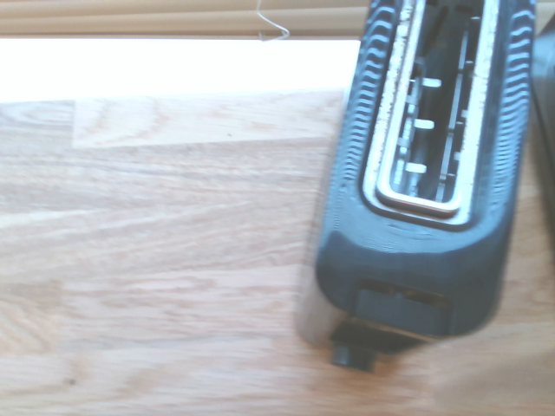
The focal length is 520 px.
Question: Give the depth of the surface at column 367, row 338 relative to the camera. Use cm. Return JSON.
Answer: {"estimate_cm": 26.7}

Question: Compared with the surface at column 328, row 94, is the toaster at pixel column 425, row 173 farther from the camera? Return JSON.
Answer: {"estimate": false}

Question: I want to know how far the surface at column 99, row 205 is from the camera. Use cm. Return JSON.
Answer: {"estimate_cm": 38.4}

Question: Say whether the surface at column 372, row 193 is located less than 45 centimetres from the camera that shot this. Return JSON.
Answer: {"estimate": true}

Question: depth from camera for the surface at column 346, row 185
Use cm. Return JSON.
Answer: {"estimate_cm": 23.1}

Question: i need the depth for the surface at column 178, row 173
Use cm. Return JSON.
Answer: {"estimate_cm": 39.3}

